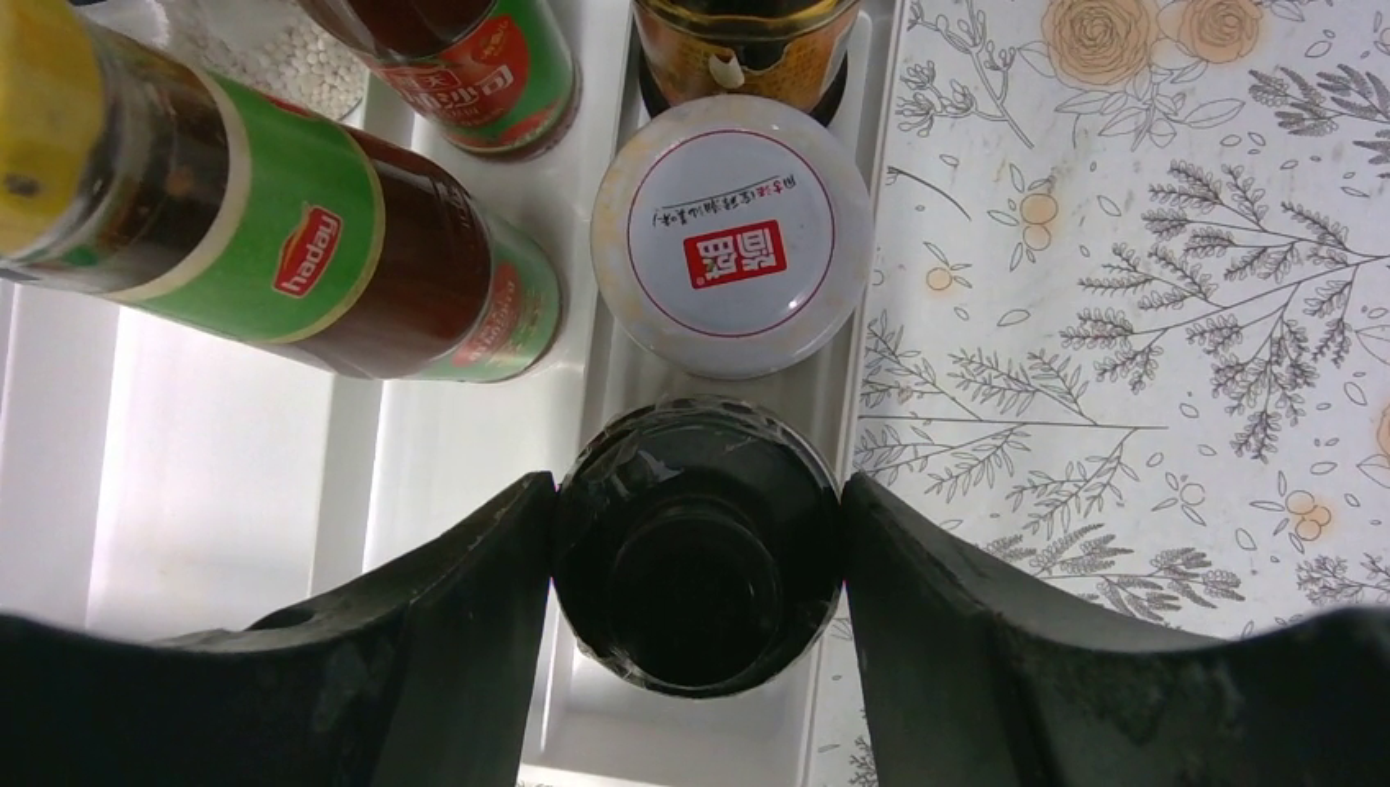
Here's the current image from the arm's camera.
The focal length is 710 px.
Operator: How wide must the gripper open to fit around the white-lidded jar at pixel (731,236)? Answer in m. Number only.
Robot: 0.059
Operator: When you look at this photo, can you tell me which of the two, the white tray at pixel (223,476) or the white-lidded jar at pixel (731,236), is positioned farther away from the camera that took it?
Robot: white tray
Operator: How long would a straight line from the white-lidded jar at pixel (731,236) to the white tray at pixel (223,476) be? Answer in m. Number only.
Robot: 0.217
